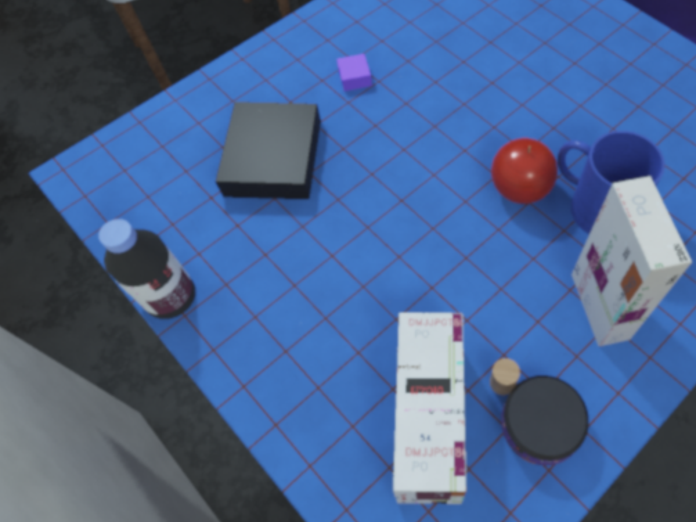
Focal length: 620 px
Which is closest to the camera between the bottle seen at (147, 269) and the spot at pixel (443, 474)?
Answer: spot at pixel (443, 474)
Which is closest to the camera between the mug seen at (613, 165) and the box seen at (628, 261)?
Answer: box
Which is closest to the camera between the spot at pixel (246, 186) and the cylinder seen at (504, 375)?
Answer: cylinder seen at (504, 375)
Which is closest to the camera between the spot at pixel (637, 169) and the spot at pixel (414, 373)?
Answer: spot at pixel (414, 373)
